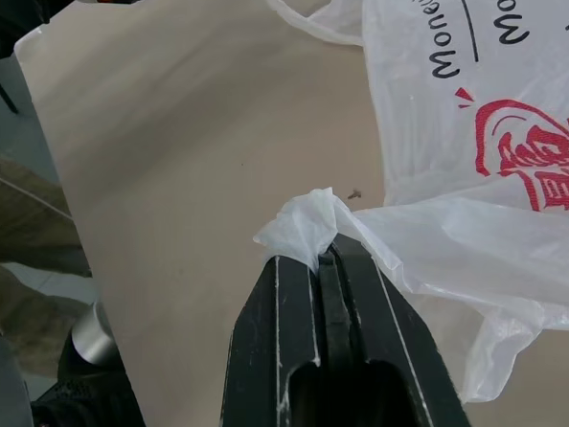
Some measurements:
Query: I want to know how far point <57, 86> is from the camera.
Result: 43.4 cm
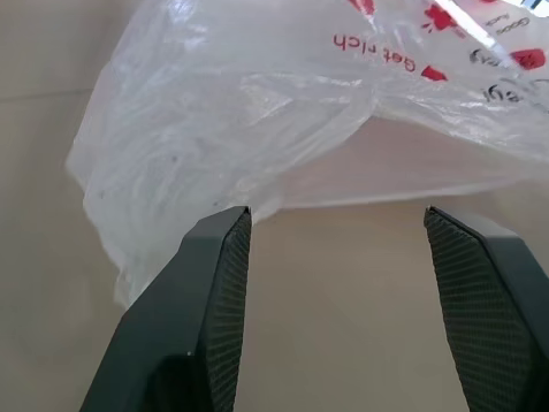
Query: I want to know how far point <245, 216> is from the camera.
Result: 9.7 cm
